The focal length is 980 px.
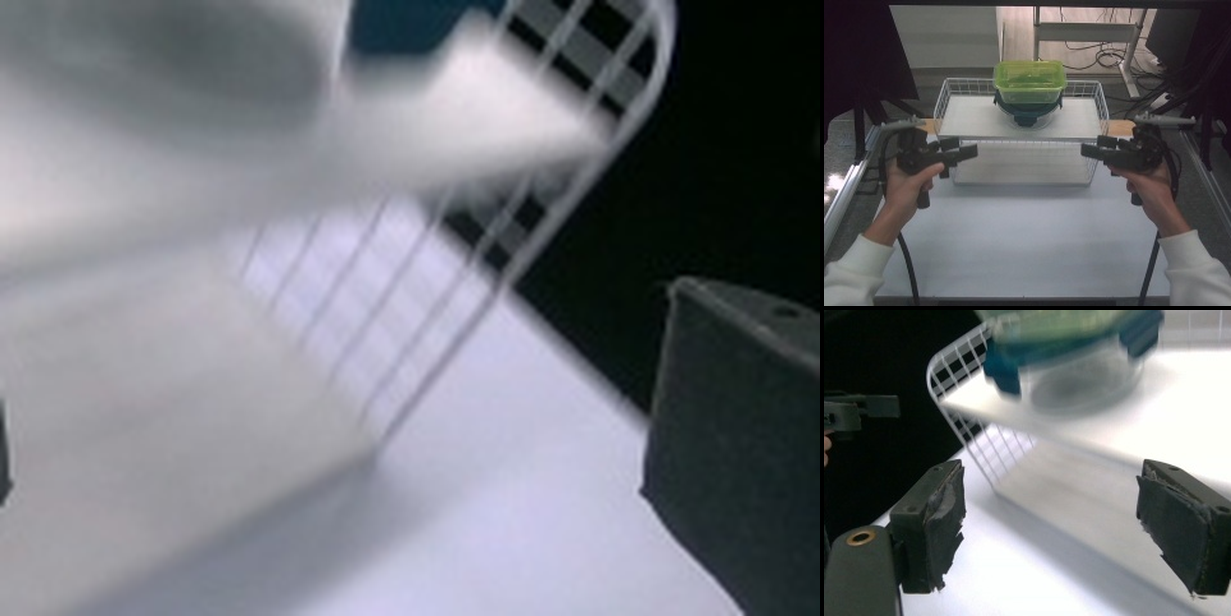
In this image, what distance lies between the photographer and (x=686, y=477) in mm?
107

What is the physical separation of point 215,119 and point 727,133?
3.238 ft

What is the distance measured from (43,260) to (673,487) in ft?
0.530

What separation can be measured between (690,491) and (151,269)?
407 millimetres

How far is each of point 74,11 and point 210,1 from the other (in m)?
0.037

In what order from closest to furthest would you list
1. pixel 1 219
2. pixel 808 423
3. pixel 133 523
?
pixel 808 423 → pixel 1 219 → pixel 133 523

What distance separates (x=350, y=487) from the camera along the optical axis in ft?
1.497

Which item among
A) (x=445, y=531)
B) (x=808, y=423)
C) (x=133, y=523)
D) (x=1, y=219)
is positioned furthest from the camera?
(x=445, y=531)

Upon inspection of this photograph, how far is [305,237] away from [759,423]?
493 mm

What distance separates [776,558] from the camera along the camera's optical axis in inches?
3.74

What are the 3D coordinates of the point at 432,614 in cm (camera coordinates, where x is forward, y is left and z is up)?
(42.7, -0.9, -13.3)

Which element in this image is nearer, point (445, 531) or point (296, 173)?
point (296, 173)

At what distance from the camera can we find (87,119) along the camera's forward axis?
0.845 feet

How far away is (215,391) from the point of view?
1.435ft

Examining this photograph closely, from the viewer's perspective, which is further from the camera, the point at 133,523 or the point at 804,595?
the point at 133,523

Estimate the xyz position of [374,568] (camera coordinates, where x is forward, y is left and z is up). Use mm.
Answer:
(428, 17, -114)

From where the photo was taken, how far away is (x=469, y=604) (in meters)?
0.442

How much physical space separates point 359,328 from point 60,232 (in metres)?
0.328

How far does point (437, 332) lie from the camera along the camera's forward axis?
0.581m

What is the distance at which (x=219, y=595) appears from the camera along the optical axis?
14.84 inches

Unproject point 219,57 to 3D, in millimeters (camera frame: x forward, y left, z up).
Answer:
(273, 54, 70)

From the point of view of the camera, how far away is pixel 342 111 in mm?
313

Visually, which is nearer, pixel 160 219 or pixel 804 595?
pixel 804 595
